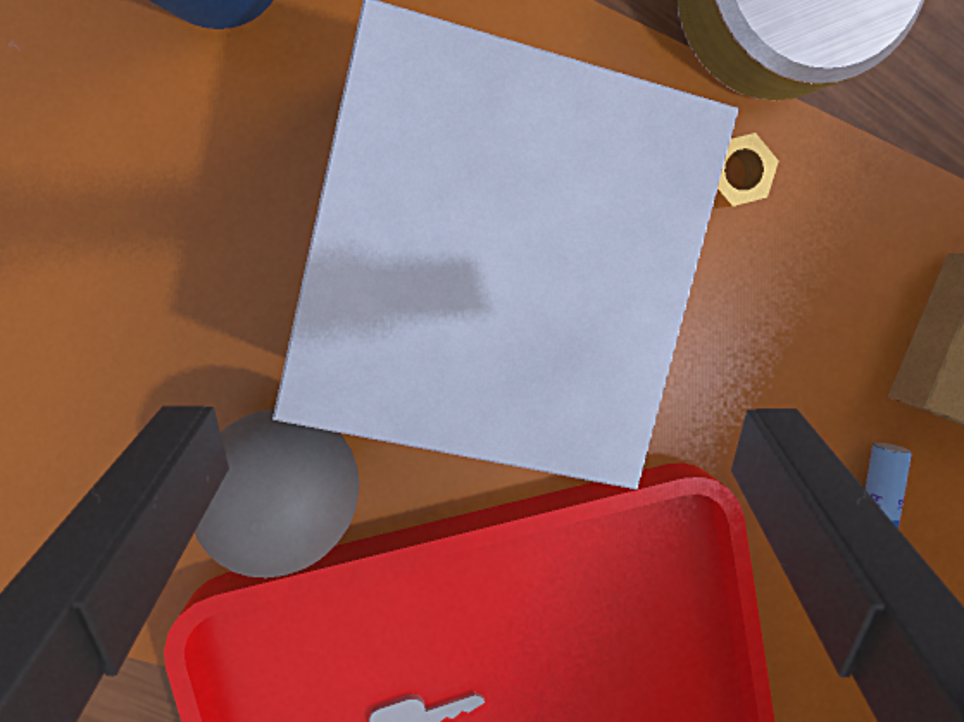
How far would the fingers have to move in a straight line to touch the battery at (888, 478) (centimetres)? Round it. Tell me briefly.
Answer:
My estimate: 23 cm.
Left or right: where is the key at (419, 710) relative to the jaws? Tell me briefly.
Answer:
Hmm, left.
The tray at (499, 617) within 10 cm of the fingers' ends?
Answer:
no
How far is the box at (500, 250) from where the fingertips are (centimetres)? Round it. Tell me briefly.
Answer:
About 7 cm straight-line.
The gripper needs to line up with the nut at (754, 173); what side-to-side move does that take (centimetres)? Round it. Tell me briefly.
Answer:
Best guess: 11 cm to the right.
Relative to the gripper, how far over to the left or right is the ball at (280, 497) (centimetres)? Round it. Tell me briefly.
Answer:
Roughly 6 cm to the left for the ball at (280, 497).
